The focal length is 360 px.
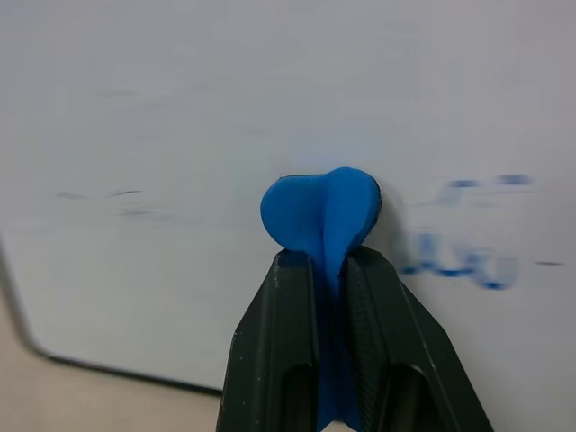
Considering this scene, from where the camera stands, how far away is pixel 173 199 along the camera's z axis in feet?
0.384

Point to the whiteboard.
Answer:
(181,107)

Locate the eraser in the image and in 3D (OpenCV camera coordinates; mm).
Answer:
[320, 211], at (10, -1, 92)

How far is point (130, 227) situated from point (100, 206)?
13mm

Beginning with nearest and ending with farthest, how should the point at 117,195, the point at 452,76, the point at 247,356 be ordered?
the point at 247,356 → the point at 452,76 → the point at 117,195

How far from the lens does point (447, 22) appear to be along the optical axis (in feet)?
0.276

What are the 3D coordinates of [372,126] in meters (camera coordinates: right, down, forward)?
(0.024, -0.025, 0.097)

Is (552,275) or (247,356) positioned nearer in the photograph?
(247,356)

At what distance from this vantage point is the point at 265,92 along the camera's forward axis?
9.9cm

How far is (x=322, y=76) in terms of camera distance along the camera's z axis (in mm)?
95

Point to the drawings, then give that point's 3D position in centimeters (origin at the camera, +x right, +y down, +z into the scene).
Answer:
(468, 262), at (5.4, 1.3, 10.2)

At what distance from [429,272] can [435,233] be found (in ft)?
0.041

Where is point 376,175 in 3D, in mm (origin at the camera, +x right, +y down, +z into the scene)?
(27, -12, 102)

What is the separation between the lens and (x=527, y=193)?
0.302 ft

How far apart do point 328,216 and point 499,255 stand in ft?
0.168

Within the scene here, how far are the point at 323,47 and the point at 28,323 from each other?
16.6 cm

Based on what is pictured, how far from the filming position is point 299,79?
3.79 inches

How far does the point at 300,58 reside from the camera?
94 mm

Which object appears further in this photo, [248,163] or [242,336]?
[248,163]

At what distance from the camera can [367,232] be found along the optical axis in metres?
0.089
